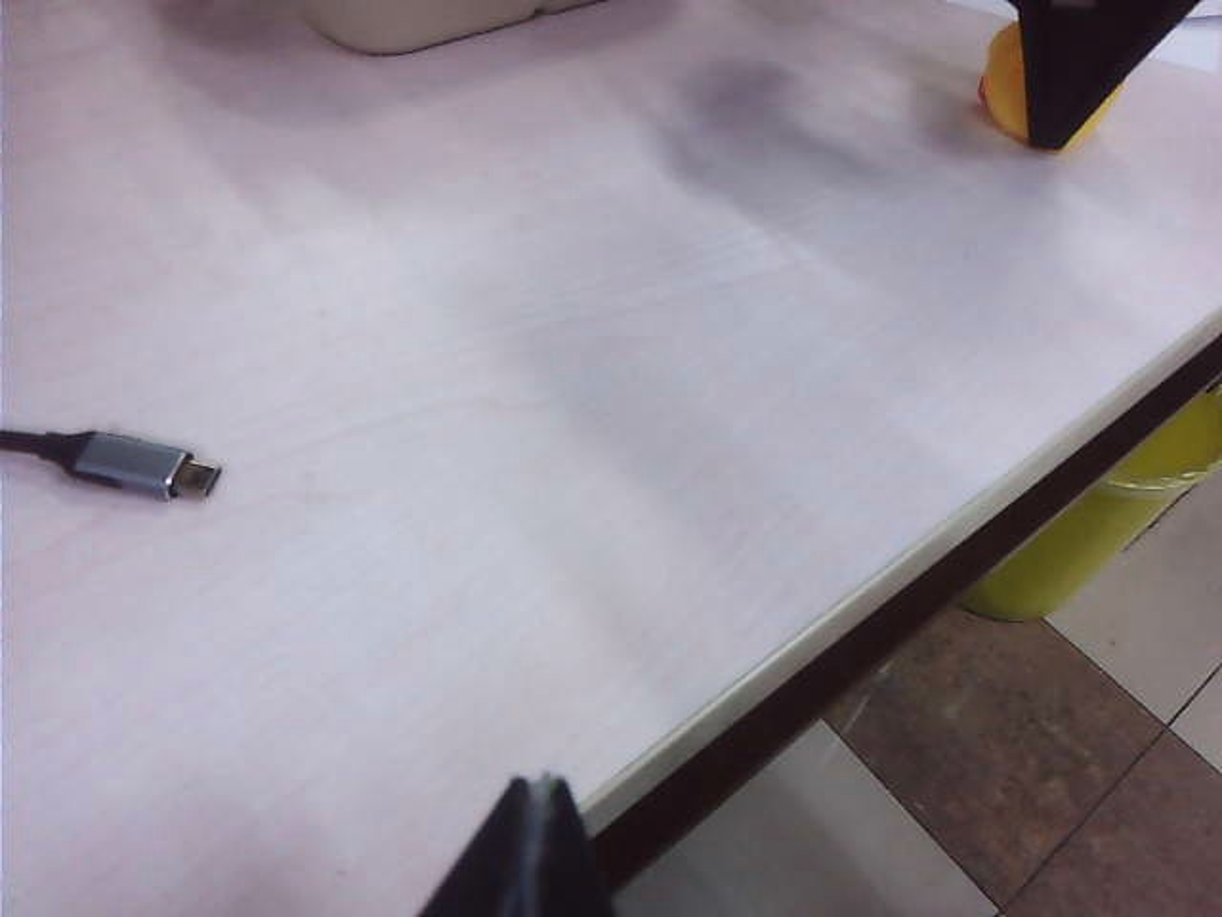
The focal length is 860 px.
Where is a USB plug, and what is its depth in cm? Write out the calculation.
Position in the image: (144, 467)
Edge pixels: (102, 486), (115, 434)
Span in pixels = sqrt((115 - 102)^2 + (486 - 434)^2) = 54 px
True span ≈ 1.2 cm
Distance = focal length * true span / span in pixels = 860 * 1.2 / 54 = 19.1 cm
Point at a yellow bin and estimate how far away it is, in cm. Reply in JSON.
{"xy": [1096, 528], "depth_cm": 85.8}
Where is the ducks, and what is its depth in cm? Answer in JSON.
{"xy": [999, 86], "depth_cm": 28.6}
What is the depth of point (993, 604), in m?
0.99
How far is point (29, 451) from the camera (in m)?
0.19
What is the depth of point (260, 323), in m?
0.22
